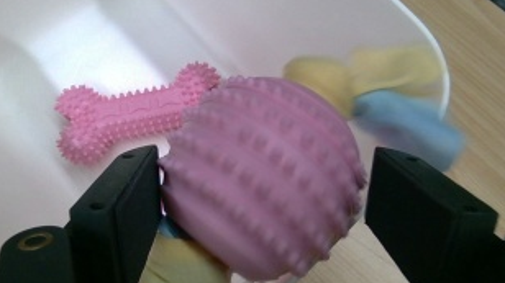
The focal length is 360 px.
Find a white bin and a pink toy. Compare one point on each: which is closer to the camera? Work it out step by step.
White bin: at (10, 31), depth: about 26.9 cm
Pink toy: at (261, 164), depth: about 8.3 cm
Depths: 8.3 < 26.9
Closer: pink toy
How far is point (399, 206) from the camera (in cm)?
8.5
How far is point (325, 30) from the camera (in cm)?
17.5
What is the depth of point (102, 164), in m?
0.253
